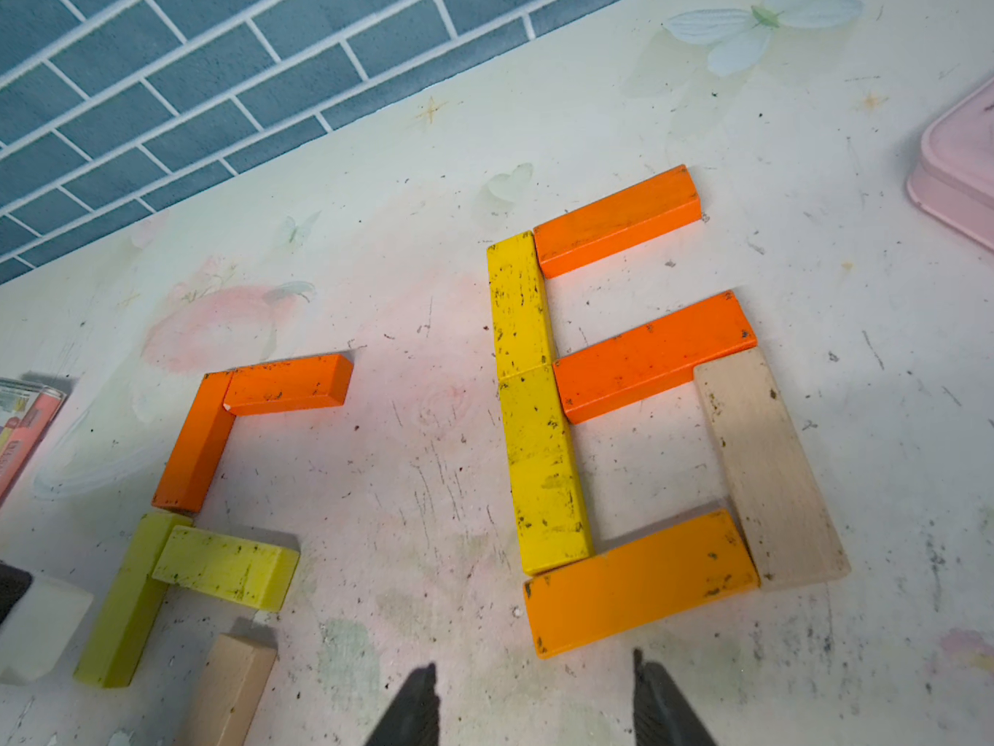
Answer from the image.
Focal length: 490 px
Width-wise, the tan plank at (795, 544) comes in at 3cm.
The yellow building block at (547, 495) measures 3cm across.
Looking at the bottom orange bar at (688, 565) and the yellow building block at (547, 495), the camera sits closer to the bottom orange bar.
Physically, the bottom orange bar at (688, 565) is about 9cm in length.
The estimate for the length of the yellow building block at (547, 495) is 9cm.
